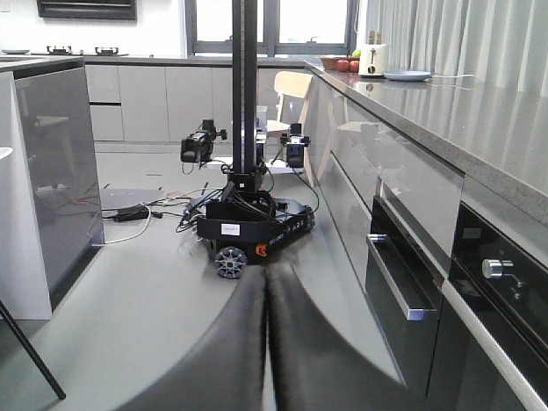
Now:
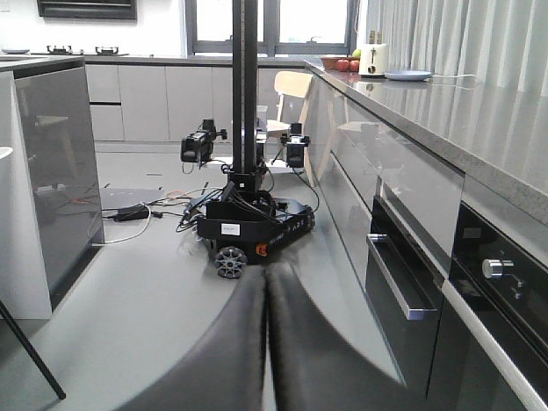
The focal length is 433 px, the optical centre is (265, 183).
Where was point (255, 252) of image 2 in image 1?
[255, 252]
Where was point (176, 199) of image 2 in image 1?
[176, 199]
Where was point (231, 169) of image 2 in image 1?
[231, 170]
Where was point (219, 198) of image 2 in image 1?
[218, 199]
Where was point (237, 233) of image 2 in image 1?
[237, 233]
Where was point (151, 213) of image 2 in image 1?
[151, 214]
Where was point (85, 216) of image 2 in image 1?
[85, 216]
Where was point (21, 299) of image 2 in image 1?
[21, 299]
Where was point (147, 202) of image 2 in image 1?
[147, 202]
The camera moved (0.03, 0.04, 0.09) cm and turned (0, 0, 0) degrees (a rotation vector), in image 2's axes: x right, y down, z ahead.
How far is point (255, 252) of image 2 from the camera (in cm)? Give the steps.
Match in image 1: (255, 252)
Lens distortion: small
With the camera's turn undone = (255, 252) rotated by (0, 0, 0) degrees = (255, 252)
Shift in x = 255 - 255 = 0 px, too small to triangulate
Depth by eye ≈ 202.1 cm
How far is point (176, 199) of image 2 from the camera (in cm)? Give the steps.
Match in image 1: (176, 199)
Lens distortion: small
With the camera's turn undone = (176, 199) rotated by (0, 0, 0) degrees = (176, 199)
Shift in x = 176 - 176 = 0 px, too small to triangulate
Depth by eye ≈ 285.6 cm
